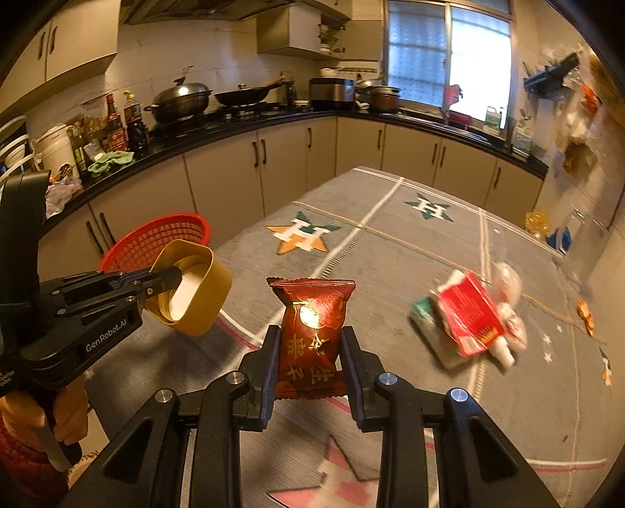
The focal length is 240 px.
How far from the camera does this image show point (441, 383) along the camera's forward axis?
0.586ft

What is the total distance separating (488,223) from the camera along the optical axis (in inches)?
15.70

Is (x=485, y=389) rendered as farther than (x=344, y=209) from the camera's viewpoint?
No

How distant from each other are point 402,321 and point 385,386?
17.7 centimetres

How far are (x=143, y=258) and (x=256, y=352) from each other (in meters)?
0.419

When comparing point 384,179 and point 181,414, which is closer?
point 181,414

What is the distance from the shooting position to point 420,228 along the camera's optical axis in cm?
36.6

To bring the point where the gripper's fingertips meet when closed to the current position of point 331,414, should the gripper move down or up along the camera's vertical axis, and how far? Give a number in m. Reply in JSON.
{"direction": "down", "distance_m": 0.078}

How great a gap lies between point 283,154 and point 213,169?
452mm

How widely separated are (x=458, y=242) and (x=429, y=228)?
5.7 centimetres

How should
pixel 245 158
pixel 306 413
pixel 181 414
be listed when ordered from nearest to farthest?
pixel 181 414 → pixel 306 413 → pixel 245 158

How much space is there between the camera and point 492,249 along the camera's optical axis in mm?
330

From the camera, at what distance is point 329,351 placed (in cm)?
10.5

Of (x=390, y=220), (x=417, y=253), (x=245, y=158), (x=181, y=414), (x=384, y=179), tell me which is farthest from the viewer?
(x=245, y=158)

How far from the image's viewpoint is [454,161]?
1.137 meters

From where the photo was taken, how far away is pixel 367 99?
1549mm

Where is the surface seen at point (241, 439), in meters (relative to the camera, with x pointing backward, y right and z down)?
(-0.146, -0.051, 0.131)

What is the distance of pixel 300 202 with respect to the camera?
410 millimetres

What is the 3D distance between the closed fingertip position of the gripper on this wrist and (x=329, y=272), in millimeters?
159

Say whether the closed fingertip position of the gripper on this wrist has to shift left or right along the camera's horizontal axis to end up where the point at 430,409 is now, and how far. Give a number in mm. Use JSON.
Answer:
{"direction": "right", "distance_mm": 40}

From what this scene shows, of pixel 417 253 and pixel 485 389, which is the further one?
pixel 417 253

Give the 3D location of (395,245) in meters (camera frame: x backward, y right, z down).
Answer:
(-0.327, 0.125, -0.034)

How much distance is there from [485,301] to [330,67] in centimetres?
232.8

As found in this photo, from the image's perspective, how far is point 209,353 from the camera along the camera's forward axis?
20.0cm

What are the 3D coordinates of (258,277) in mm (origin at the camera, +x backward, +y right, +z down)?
(-275, -58, 9)

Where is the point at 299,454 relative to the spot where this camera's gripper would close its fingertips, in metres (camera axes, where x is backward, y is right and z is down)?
(-0.010, -0.008, 0.101)

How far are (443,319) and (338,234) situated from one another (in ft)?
0.651
